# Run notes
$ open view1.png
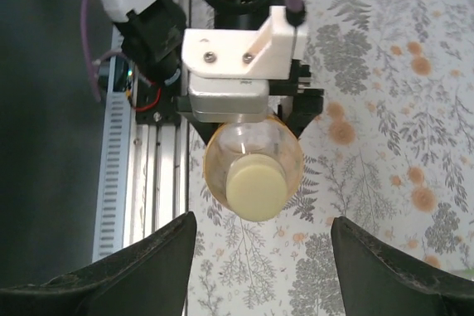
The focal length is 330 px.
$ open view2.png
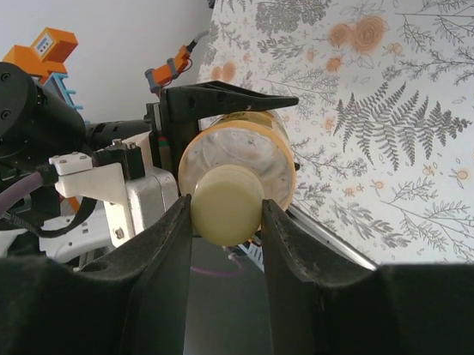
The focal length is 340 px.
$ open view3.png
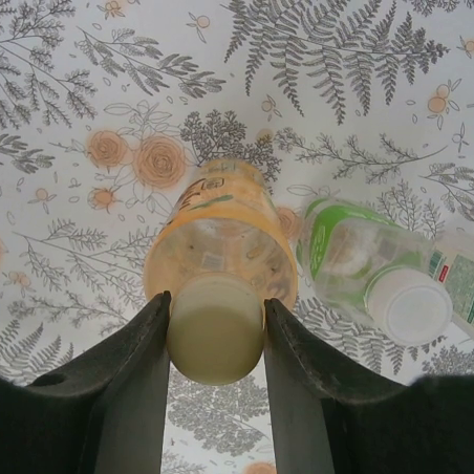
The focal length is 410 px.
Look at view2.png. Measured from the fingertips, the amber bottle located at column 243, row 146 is 3.6 cm away.
